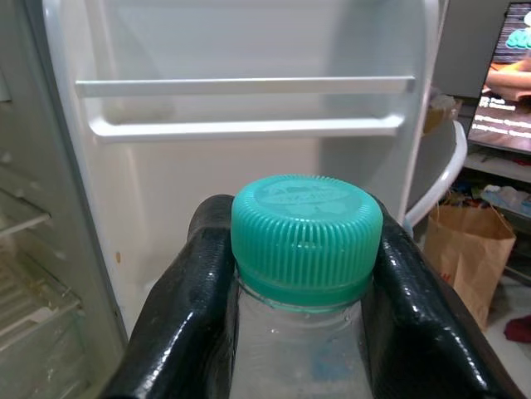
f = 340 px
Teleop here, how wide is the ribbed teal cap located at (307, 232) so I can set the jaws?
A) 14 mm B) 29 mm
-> B
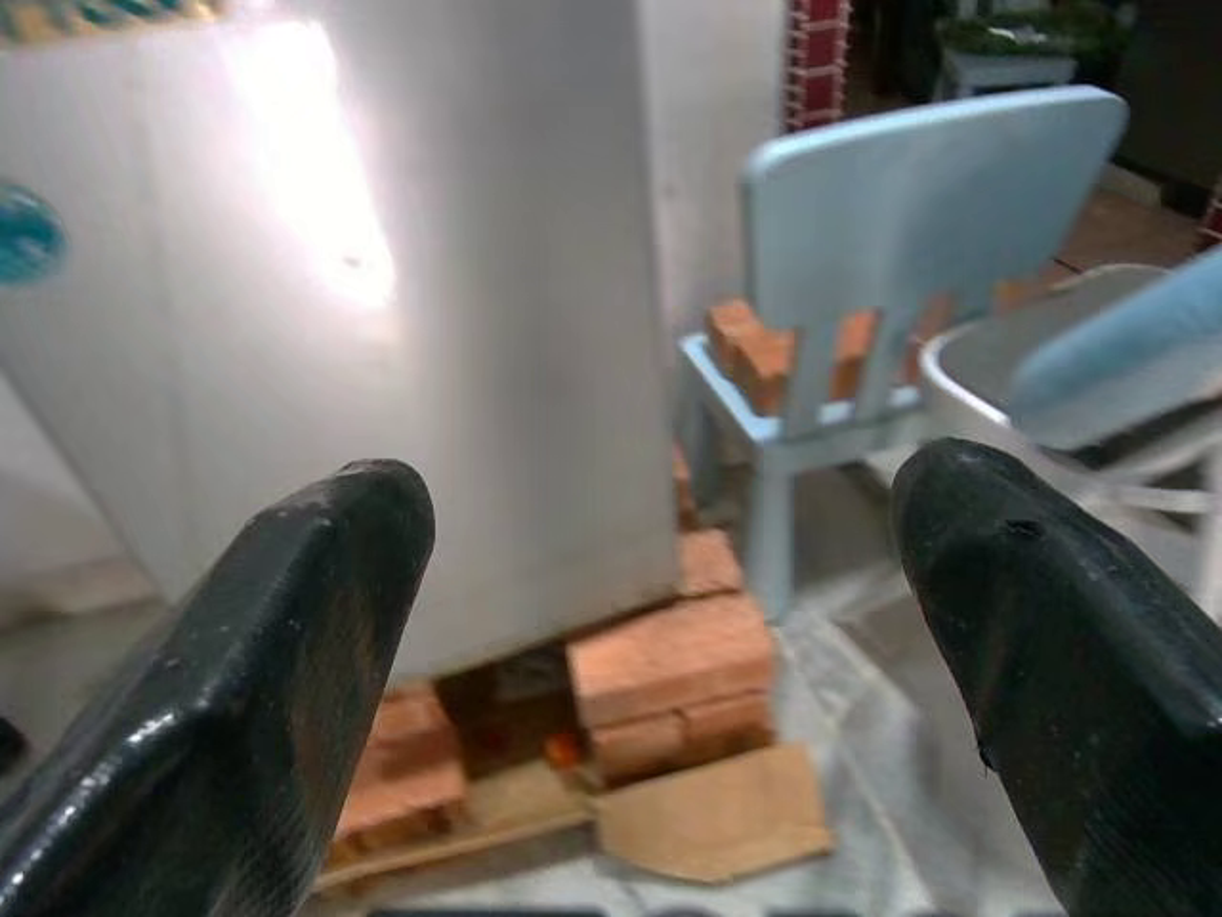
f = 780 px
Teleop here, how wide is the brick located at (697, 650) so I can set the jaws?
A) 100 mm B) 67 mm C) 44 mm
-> A
